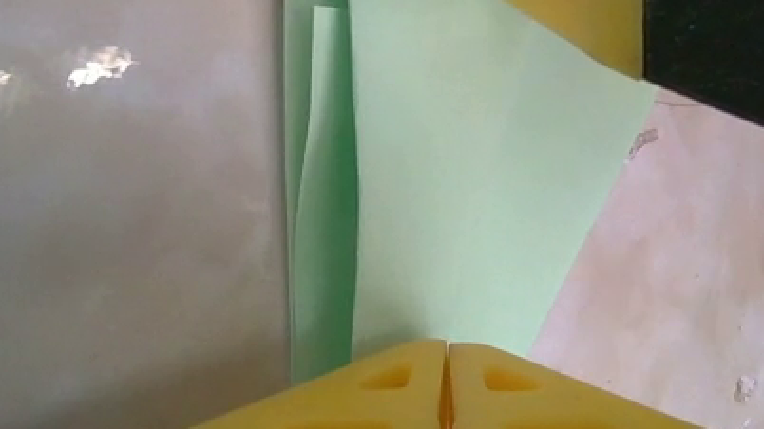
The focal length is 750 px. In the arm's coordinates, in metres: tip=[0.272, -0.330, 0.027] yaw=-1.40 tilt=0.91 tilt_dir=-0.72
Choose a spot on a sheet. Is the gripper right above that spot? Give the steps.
Sheet: pixel (457, 23)
Spot straight below the gripper: (384, 357)
Error right in the image ≈ 0.012 m
Error up in the image ≈ 0.049 m
Image right, in the arm's axes = (cos(yaw), sin(yaw)) = (cos(-1.40), sin(-1.40)) = (0.170, -0.985)
Image up, in the arm's axes = (-sin(yaw), cos(yaw)) = (0.985, 0.170)
Move = error right * image right + error up * image up = 0.012 * (0.170, -0.985) + 0.049 * (0.985, 0.170) = (0.050, -0.003) m
New position = tip + move = (0.272, -0.330) + (0.050, -0.003) = (0.322, -0.333) m
Distance to move = sqrt(0.050^2 + (-0.003)^2) = 0.050 m
Lined up (within 0.02 m)? 0.050 >= 0.02, so no
